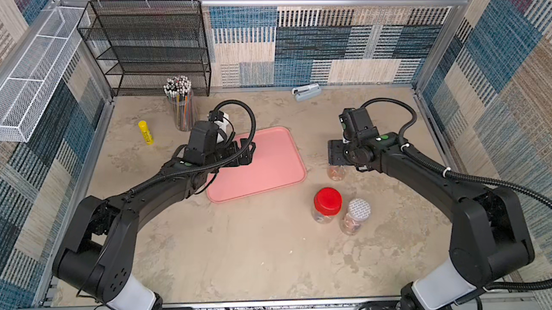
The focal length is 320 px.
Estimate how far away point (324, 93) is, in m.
1.215
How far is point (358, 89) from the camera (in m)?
1.247
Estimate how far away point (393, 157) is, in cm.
61.1
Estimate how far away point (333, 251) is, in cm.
85.7
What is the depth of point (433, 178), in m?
0.535
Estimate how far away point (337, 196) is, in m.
0.855
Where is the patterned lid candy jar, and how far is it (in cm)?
(359, 210), 80.5 cm
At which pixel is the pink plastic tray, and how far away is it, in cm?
(277, 154), 104.2 cm
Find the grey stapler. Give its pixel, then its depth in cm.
(307, 93), 118.9 cm
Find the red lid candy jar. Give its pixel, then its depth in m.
(326, 206), 0.825 m
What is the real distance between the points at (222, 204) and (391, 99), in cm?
54.6
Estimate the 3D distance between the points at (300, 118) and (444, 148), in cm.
50.4
